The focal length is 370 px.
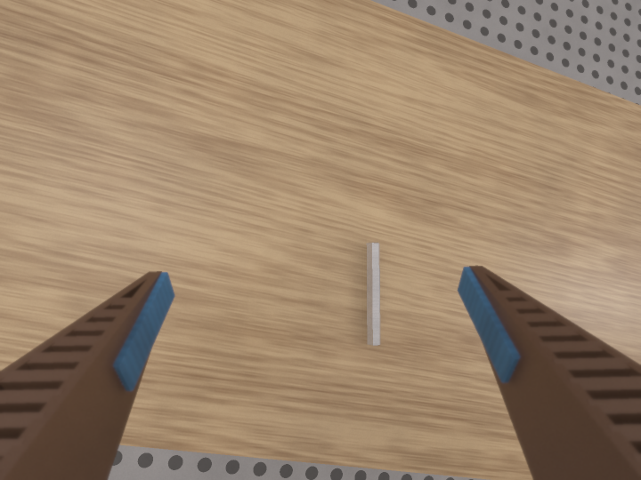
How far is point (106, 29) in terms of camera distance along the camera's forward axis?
0.22 meters

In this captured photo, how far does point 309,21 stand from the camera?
25.3 centimetres

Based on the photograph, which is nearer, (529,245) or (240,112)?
(240,112)

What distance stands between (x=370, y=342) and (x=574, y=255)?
0.18 metres

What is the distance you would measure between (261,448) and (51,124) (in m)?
0.22

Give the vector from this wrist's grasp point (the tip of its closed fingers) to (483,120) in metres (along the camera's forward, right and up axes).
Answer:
(0.173, 0.125, 0.103)

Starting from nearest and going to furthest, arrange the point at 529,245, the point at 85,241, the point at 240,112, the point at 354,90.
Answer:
the point at 85,241 → the point at 240,112 → the point at 354,90 → the point at 529,245

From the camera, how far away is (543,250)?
0.28 m

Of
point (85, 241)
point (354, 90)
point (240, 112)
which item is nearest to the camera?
point (85, 241)

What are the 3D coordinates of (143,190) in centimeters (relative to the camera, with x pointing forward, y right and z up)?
(21.5, -10.3, 2.9)

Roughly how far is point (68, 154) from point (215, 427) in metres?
0.17

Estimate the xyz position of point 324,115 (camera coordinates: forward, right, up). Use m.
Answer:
(0.248, 0.003, 0.084)

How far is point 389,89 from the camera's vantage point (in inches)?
10.33

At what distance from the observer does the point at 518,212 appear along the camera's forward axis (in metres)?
0.28

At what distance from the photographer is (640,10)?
336 mm

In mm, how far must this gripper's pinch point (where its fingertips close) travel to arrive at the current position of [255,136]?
155

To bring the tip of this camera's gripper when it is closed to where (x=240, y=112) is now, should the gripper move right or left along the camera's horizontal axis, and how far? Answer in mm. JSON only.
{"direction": "left", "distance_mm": 49}

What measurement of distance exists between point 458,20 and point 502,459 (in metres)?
0.32

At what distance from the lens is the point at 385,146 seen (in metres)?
0.26

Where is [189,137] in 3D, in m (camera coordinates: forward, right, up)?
(0.225, -0.080, 0.063)

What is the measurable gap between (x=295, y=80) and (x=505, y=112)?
165 mm

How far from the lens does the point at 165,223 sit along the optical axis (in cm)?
21.6

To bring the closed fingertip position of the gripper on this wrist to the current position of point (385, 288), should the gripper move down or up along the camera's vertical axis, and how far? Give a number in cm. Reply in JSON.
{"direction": "down", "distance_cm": 2.0}

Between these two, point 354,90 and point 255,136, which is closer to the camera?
point 255,136

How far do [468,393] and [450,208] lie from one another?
0.13 metres

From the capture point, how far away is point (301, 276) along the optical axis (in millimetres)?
232
